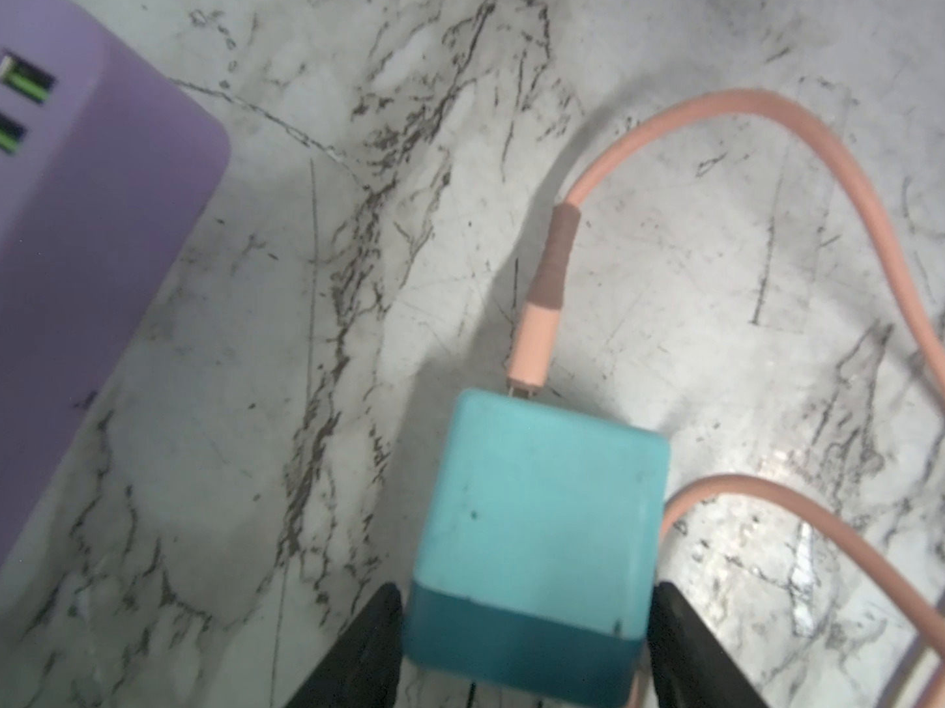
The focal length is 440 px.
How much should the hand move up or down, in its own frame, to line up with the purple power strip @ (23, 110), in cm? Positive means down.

-8.9

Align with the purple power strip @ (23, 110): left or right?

left

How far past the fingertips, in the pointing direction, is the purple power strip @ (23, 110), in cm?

1.8

